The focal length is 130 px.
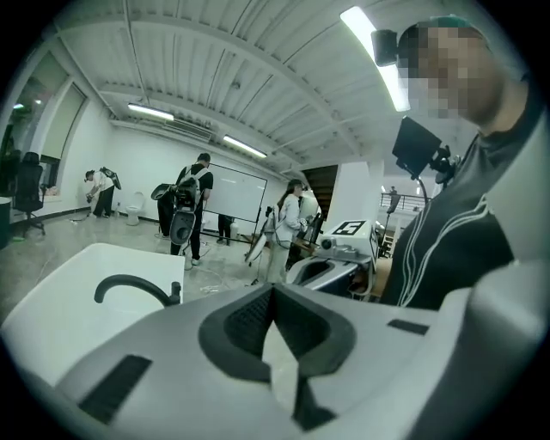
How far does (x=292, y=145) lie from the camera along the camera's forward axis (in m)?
2.974

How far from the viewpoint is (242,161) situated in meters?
3.897

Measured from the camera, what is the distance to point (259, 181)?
8.137 feet

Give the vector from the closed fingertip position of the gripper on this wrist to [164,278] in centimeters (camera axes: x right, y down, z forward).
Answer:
(-64.3, 29.4, 47.9)

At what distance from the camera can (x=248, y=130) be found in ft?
8.404

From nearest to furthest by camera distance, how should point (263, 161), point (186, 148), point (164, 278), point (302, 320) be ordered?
point (302, 320)
point (164, 278)
point (186, 148)
point (263, 161)

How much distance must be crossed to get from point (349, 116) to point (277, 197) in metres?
3.712

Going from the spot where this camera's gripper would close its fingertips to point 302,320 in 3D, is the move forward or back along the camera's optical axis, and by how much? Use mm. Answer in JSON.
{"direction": "back", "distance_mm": 44}

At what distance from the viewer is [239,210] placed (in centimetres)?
248.0

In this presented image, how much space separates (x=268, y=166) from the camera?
14.351 ft

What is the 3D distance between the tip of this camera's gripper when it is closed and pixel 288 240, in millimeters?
1515

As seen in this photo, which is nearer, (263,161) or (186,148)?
(186,148)

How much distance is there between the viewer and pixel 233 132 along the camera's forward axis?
287.5 centimetres

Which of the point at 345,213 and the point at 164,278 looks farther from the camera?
the point at 345,213

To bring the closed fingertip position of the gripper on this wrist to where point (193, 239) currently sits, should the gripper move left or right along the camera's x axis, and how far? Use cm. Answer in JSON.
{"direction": "left", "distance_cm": 121.0}

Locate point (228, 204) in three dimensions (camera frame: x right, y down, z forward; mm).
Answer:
(-861, -307, 2413)

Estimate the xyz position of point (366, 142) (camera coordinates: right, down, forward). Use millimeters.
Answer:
(1789, -1488, 1928)

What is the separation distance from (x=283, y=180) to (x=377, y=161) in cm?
340.6

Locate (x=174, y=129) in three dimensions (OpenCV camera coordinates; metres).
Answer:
(-2.541, -2.341, 2.433)

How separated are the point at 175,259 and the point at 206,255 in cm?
162.1

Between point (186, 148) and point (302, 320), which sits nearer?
point (302, 320)

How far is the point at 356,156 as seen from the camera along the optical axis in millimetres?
2182

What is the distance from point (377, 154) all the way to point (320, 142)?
1.193m

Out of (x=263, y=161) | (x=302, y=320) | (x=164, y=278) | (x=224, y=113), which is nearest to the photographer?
(x=302, y=320)

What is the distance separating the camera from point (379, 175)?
72.97 inches

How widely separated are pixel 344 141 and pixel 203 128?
10.450ft

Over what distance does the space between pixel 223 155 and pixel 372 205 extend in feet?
13.026
